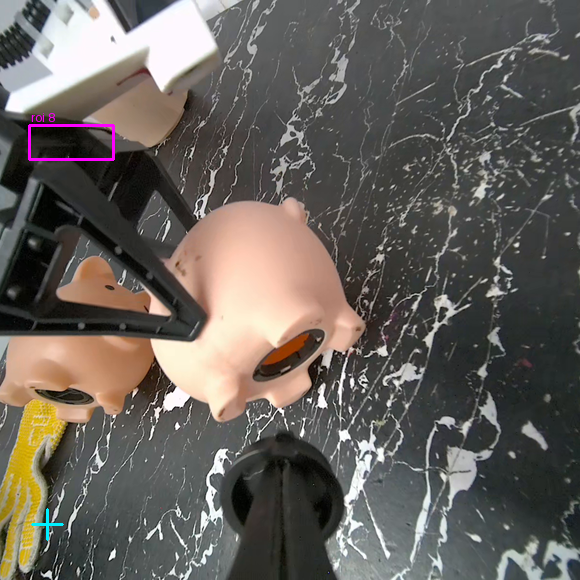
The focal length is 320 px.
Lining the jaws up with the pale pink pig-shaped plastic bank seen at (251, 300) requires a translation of 2cm left and 2cm up.
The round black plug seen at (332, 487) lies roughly 2cm from the fingertips.
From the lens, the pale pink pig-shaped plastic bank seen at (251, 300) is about 14cm away.
